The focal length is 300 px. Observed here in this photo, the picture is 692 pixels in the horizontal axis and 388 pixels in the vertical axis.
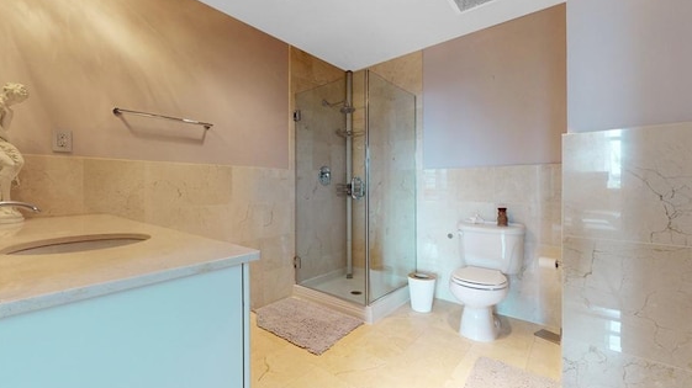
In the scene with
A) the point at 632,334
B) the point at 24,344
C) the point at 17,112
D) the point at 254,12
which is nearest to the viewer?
the point at 24,344

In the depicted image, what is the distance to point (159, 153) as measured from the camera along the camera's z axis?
70.2 inches

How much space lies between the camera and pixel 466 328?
2.06 m

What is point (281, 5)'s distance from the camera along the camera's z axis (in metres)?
1.94

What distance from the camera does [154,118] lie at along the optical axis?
1.75 metres

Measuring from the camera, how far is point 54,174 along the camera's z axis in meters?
1.36

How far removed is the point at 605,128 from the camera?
3.41 feet

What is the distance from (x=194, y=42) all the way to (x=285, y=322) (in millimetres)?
2053

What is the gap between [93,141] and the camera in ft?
4.94

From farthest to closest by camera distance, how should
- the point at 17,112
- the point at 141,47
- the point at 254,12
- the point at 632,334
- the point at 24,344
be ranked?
the point at 254,12, the point at 141,47, the point at 17,112, the point at 632,334, the point at 24,344

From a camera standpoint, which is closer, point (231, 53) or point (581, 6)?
point (581, 6)

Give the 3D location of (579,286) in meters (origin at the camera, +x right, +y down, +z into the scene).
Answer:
(0.79, 0.31, 1.09)

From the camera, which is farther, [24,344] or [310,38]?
[310,38]

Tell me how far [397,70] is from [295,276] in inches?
83.8

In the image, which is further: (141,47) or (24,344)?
(141,47)

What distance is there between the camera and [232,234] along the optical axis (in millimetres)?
2185

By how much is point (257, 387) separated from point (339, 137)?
2.21m

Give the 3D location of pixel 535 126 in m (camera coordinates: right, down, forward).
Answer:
(1.33, -0.48, 2.19)

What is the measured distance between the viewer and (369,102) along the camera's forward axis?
8.35ft

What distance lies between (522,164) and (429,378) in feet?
5.15

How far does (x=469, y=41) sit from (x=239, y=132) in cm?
195

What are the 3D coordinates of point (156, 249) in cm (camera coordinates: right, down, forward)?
(-49, 14, 74)

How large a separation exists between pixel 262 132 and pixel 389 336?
1.78 meters
